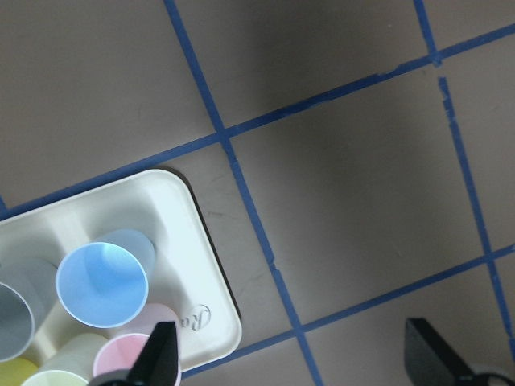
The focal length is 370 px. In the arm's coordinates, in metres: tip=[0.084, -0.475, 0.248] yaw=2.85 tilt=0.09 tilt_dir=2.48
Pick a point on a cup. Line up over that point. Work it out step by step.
Cup: at (27, 291)
Going straight down, the gripper lands at: (253, 214)
Error right in the picture ~ -0.208 m
Error up in the picture ~ -0.049 m
Picture right, in the arm's axes = (cos(yaw), sin(yaw)) = (cos(2.85), sin(2.85)) = (-0.958, 0.287)
Picture up, in the arm's axes = (-sin(yaw), cos(yaw)) = (-0.287, -0.958)
Move = error right * picture right + error up * picture up = -0.208 * (-0.958, 0.287) + (-0.049) * (-0.287, -0.958) = (0.213, -0.013) m
Target = tip + move = (0.084, -0.475) + (0.213, -0.013) = (0.297, -0.488) m
Length of the move = sqrt(0.213**2 + (-0.013)**2) = 0.213 m
Lined up already (within 0.02 m)? 0.213 >= 0.02, so no
